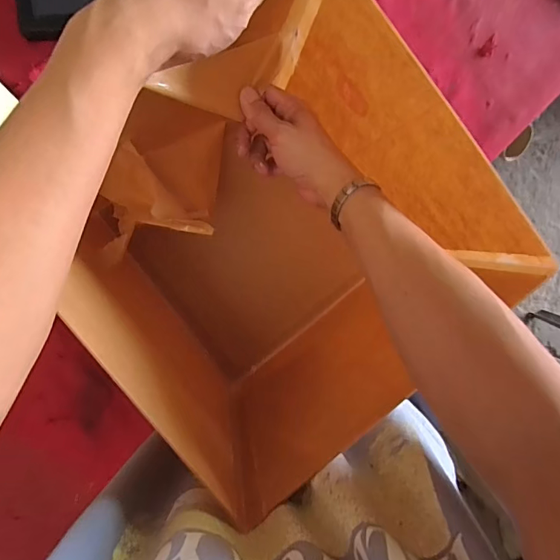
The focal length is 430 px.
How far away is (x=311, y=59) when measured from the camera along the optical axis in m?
0.434

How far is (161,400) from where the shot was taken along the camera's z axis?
34.3cm

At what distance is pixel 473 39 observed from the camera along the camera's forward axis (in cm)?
61.8

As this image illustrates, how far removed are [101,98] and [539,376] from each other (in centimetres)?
28.2

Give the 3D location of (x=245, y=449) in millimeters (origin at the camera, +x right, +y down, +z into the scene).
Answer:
(-33, 159, 427)

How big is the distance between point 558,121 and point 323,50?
1.511m

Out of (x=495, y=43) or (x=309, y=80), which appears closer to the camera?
(x=309, y=80)

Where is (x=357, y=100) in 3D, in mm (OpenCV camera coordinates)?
(78, -183, 414)

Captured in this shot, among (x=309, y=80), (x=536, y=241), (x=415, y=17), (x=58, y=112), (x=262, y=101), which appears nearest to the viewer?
(x=58, y=112)

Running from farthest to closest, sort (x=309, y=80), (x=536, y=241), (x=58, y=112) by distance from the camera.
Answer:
(x=309, y=80), (x=536, y=241), (x=58, y=112)

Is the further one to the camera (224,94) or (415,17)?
(415,17)

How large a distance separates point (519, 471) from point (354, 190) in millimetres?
217

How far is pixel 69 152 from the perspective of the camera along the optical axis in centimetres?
23.0

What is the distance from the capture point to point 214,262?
63.2cm

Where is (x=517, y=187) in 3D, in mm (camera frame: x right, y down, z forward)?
(834, -331, 1472)

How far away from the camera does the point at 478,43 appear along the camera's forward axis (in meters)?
0.618

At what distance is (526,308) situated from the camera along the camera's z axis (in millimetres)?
1551

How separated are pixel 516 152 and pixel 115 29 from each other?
0.853m

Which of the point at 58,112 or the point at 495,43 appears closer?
the point at 58,112

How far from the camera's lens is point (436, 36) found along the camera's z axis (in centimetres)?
60.9

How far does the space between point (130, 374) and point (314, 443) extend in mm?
156

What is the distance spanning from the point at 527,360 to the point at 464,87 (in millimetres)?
533

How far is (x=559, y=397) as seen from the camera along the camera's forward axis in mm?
225
